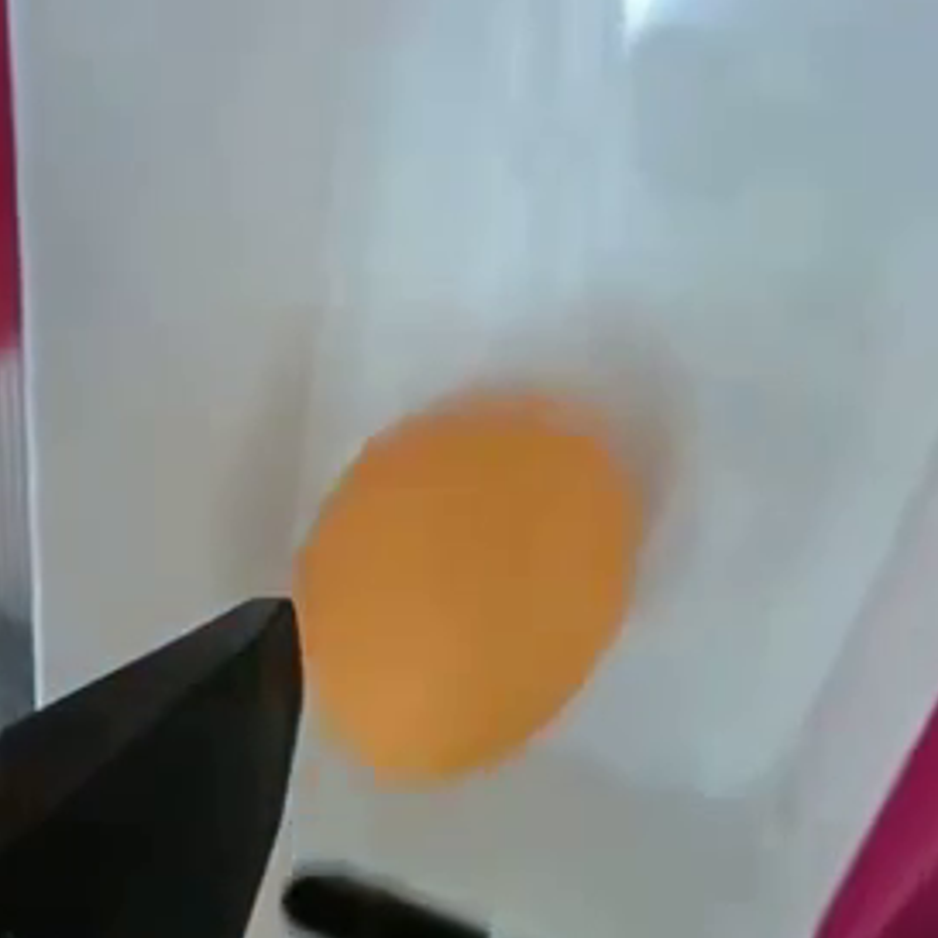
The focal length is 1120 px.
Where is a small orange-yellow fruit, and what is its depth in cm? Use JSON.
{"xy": [469, 578], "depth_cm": 19.0}
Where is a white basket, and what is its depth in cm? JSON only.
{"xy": [884, 280], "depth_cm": 19.3}
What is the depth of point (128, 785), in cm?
7.3
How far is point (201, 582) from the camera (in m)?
0.218
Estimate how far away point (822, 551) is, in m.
0.220
